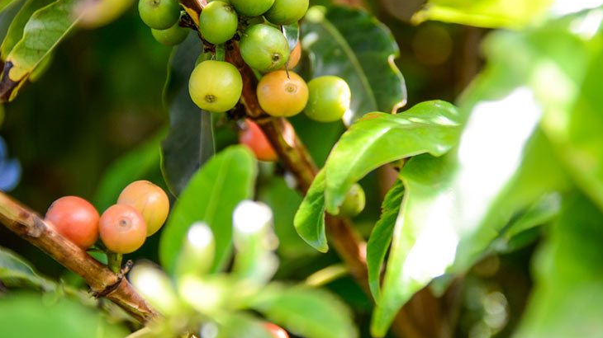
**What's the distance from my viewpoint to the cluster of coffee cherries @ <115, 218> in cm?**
24.8 cm

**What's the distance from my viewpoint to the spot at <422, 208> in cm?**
23.5 cm

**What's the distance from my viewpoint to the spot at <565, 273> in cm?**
18.7 cm

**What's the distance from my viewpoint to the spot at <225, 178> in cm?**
21.5 cm

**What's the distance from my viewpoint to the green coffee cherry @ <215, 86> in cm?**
25.6 cm

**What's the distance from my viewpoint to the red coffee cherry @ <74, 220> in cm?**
24.8 cm

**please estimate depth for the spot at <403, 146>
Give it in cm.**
23.5 cm

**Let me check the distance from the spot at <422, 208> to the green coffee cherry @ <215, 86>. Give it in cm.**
6.3 cm

